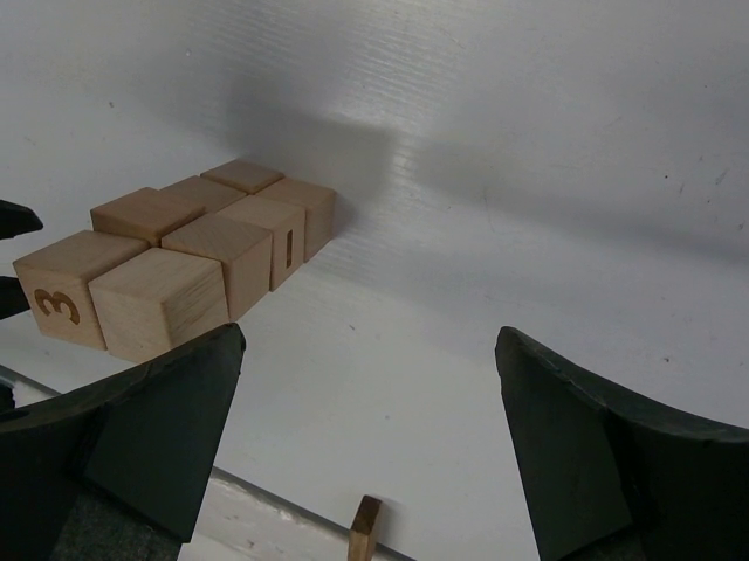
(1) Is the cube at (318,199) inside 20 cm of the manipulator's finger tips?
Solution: yes
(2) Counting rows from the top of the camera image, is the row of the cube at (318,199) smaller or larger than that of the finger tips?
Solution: The row number is smaller for the cube at (318,199).
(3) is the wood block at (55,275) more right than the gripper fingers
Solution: no
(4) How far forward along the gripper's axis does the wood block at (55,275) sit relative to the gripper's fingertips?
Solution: Roughly 0.012 m ahead of the tips.
